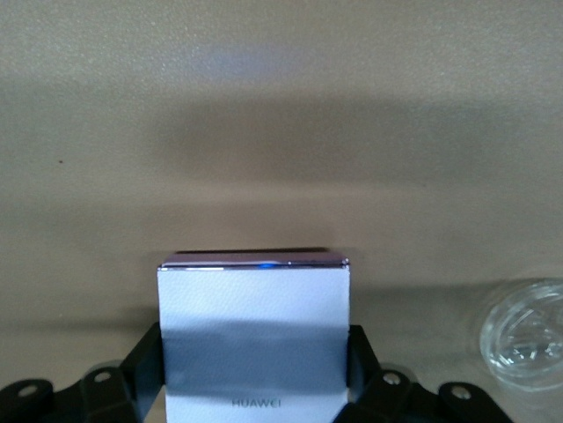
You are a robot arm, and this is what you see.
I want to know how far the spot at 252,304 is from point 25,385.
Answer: about 0.074 m
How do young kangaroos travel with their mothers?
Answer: They ride in their mother's pouch.
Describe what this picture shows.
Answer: A black two-fingered gripper is around a white, box-shaped Huawei item with a shiny purplish edge, on a plain beige surface with a clear glass object off to the right.
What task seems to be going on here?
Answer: Gripping a box-shaped object
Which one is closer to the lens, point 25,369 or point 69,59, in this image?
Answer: point 69,59
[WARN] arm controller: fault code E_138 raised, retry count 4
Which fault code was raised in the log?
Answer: E_138
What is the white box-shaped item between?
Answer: The two black gripper fingers
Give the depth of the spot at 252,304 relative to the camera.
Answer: about 0.127 m
